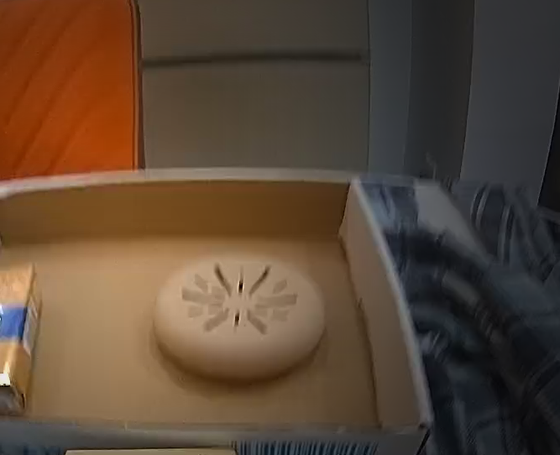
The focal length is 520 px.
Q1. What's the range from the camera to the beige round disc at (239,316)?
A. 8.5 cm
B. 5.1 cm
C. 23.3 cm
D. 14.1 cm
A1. C. 23.3 cm

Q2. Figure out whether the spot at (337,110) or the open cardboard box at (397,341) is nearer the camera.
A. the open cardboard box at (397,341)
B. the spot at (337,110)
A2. A. the open cardboard box at (397,341)

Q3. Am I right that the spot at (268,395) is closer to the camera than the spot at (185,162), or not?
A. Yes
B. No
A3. A. Yes

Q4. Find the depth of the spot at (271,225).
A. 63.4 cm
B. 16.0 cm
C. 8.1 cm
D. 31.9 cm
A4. D. 31.9 cm

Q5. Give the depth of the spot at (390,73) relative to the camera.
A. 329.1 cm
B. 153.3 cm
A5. B. 153.3 cm

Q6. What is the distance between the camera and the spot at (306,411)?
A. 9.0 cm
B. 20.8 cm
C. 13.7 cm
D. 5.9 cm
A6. B. 20.8 cm

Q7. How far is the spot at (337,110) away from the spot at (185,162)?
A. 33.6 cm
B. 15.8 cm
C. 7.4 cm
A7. A. 33.6 cm

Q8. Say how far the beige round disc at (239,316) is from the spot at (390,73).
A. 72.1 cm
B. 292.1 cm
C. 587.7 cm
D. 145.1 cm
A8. D. 145.1 cm

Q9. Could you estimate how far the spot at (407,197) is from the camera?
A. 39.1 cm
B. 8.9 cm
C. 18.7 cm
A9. A. 39.1 cm

